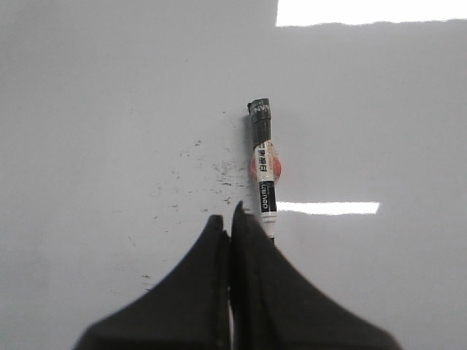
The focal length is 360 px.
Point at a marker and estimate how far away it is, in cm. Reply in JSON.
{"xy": [265, 163], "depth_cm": 32.3}
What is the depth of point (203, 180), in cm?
34.5
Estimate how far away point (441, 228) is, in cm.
33.3
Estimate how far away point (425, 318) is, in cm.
32.0
